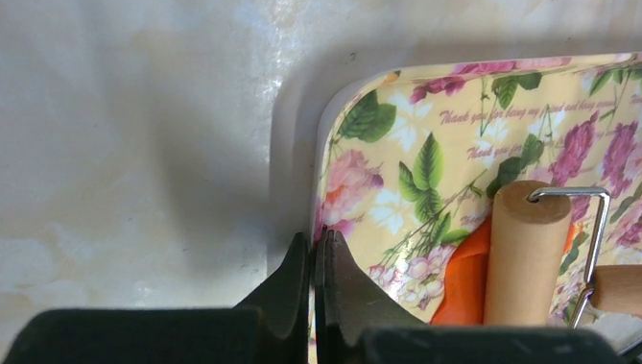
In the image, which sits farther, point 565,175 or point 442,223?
point 565,175

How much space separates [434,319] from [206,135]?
0.16 meters

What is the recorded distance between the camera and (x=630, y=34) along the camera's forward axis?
0.622ft

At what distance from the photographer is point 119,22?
0.09m

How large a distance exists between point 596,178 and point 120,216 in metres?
0.25

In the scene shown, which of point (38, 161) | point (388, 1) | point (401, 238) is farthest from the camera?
point (401, 238)

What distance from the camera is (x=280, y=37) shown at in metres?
0.11

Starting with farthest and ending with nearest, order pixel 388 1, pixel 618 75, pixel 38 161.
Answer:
1. pixel 618 75
2. pixel 388 1
3. pixel 38 161

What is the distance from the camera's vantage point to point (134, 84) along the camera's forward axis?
100 mm

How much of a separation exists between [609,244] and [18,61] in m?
0.35

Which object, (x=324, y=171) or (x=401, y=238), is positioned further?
(x=401, y=238)

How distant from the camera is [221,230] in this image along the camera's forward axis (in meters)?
0.13

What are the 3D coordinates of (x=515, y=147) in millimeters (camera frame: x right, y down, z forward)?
(87, -15, 185)

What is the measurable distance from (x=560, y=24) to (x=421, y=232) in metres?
0.10

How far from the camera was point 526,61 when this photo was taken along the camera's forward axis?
0.15 metres

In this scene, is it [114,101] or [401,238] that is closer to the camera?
[114,101]

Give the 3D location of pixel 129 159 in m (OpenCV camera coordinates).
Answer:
(-0.050, -0.006, 0.107)

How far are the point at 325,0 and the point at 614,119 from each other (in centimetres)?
18.8

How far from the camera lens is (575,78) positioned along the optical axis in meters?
0.18

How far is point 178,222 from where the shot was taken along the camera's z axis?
123mm

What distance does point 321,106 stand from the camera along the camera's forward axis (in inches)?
5.05

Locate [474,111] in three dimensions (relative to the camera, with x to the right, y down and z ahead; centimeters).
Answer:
(5.9, -2.7, 16.1)

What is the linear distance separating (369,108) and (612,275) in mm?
148
